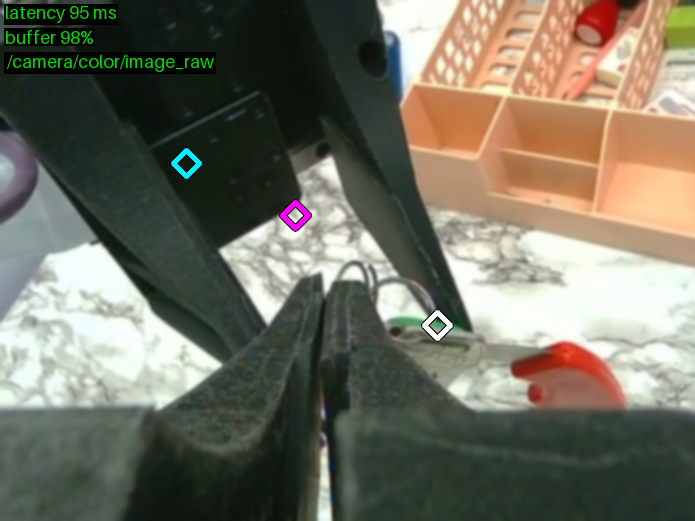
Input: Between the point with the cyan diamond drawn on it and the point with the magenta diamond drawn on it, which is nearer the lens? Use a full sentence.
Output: The point with the magenta diamond drawn on it and the point with the cyan diamond drawn on it differ in depth, and the closer of them is the point with the cyan diamond drawn on it.
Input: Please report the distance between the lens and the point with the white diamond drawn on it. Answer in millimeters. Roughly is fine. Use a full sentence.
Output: By my estimate, the point with the white diamond drawn on it is 179 millimeters from the camera.
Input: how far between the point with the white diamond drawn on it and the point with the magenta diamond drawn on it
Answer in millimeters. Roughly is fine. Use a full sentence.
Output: As the crow flies, the point with the white diamond drawn on it to the point with the magenta diamond drawn on it is 471 millimeters.
